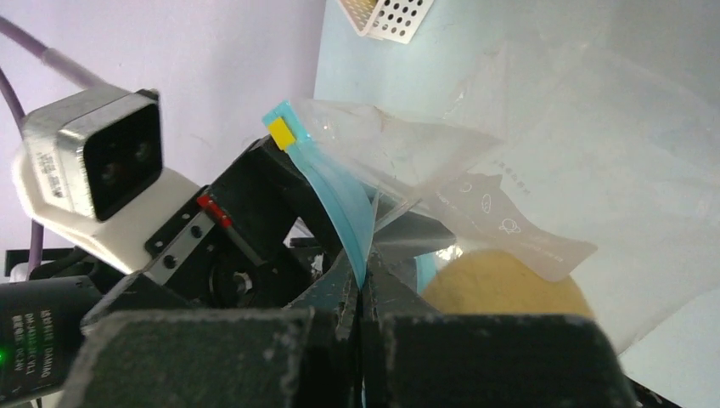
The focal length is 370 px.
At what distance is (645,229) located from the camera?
0.287 meters

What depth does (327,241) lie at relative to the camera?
22.1 cm

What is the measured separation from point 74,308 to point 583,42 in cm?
42.2

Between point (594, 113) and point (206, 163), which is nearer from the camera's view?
point (594, 113)

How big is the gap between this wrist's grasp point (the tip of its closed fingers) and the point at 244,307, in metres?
0.075

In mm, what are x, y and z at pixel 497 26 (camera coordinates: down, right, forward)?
(-199, 150, 403)

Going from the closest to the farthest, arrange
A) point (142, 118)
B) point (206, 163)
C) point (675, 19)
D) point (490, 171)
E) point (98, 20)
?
1. point (142, 118)
2. point (675, 19)
3. point (490, 171)
4. point (98, 20)
5. point (206, 163)

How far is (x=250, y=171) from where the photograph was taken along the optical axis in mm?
206

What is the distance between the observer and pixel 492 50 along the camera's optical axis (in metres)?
0.406

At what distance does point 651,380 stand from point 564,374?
0.350 meters

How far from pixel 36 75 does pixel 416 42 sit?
0.589m

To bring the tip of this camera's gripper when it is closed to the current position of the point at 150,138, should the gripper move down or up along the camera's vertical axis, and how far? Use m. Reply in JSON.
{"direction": "up", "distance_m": 0.046}

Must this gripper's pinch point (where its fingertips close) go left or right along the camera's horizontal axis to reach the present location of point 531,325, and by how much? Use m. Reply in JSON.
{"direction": "right", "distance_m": 0.016}

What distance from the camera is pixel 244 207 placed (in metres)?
0.193

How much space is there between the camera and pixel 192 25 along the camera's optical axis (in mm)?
662

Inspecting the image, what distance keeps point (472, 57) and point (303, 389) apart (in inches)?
18.28

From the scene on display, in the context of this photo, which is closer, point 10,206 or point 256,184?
point 256,184

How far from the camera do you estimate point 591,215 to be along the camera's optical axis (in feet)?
1.046

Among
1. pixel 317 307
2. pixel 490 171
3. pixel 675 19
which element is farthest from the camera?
pixel 490 171

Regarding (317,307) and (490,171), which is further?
(490,171)

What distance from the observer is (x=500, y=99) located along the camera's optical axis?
394mm

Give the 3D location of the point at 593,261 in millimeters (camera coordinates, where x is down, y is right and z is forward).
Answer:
(49, 202, 317)

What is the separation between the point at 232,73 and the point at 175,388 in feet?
2.564

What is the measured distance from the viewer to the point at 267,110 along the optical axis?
777mm

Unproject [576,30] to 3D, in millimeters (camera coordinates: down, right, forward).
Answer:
(-162, 197, 333)

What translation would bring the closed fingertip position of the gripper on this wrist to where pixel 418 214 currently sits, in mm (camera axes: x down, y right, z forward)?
(-12, 31, 53)

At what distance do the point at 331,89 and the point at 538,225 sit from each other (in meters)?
0.503
